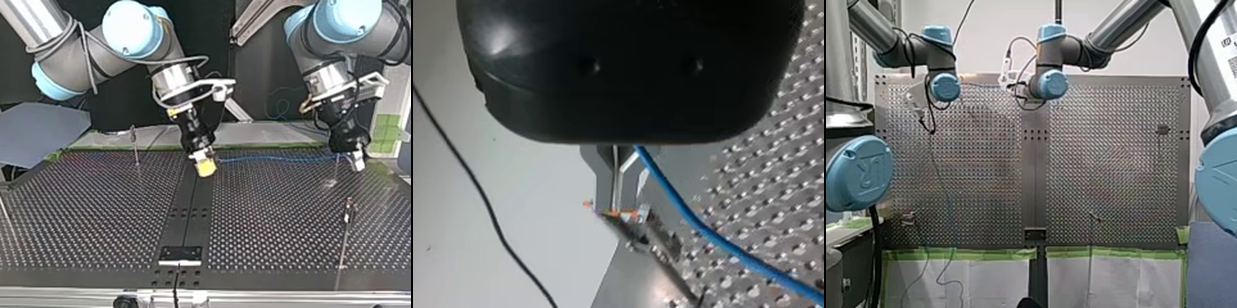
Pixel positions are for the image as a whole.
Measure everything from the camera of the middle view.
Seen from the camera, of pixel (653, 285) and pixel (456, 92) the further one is pixel (456, 92).
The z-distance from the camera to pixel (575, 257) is 1188 mm.
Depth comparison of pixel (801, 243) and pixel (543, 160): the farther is pixel (543, 160).
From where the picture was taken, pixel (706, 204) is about 382 mm away.
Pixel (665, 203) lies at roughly 396 mm from the camera.
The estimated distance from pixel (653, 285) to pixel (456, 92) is 1501 mm.
